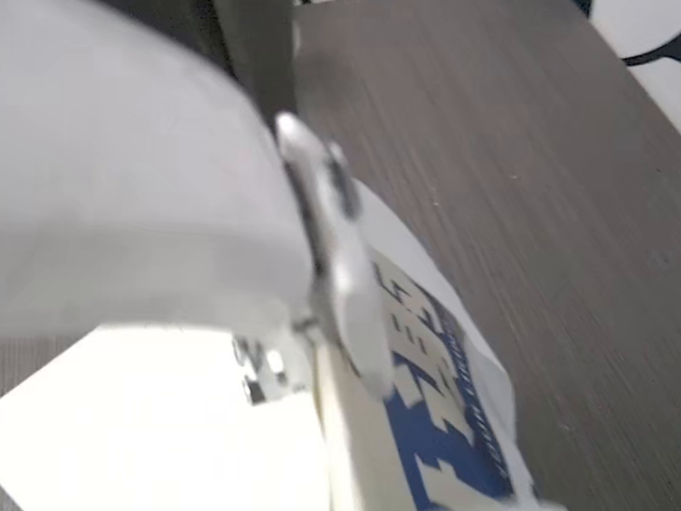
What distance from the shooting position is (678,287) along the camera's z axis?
1.483 feet

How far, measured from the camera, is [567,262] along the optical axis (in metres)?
0.461

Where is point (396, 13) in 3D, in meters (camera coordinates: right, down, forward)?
(0.054, -0.229, 0.634)

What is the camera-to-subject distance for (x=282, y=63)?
0.105 metres

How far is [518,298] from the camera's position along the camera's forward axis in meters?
0.442

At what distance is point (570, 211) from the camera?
49.0cm

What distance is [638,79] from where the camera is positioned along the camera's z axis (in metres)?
0.590

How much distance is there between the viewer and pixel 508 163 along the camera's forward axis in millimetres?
517

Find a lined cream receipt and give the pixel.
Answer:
[151,479]

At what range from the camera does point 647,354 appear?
1.381 ft
